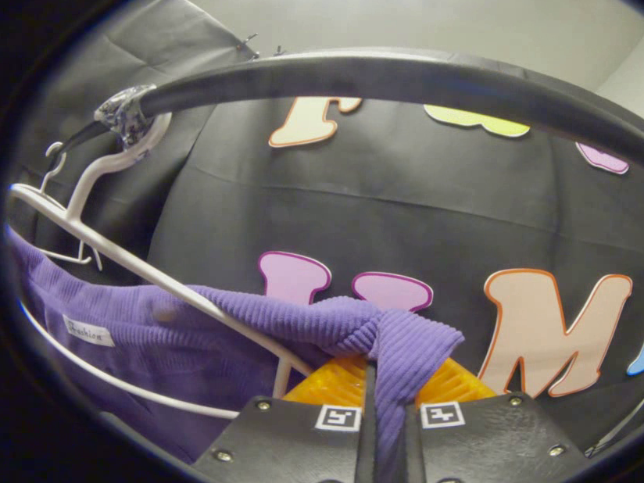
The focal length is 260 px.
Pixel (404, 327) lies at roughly 103 millimetres from the camera.
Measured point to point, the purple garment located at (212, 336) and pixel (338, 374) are 78 millimetres apart.
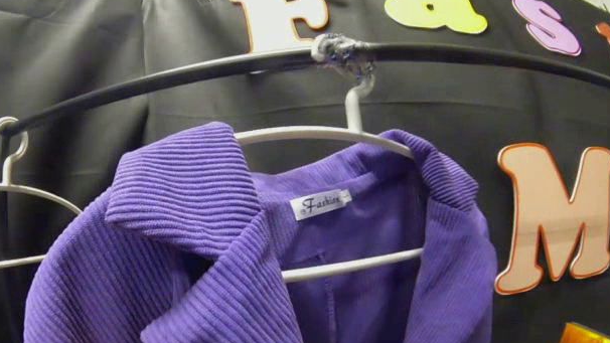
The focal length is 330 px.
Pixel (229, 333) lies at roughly 93 millimetres from the camera.
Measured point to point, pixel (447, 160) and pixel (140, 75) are 724 millimetres apart.
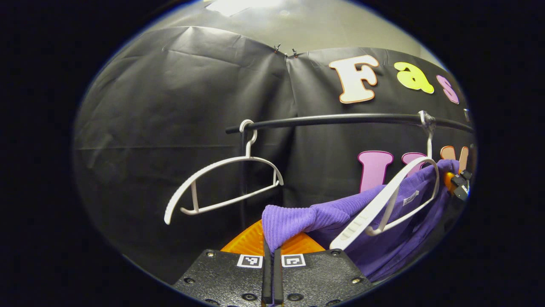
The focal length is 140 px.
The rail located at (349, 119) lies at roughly 183 millimetres from the camera.
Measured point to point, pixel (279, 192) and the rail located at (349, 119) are 521 millimetres apart.
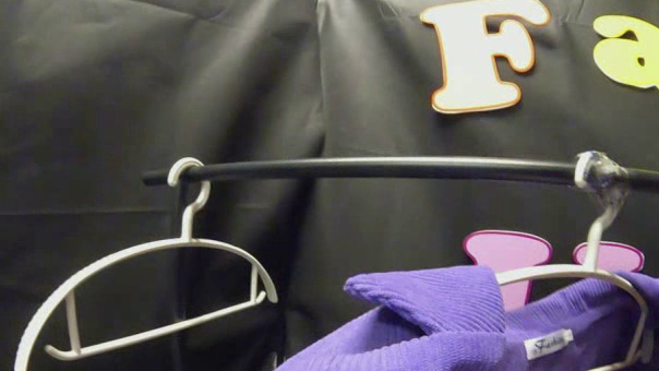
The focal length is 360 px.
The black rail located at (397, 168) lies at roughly 249 millimetres from the camera.
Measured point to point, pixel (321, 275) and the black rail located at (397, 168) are 466 millimetres apart.
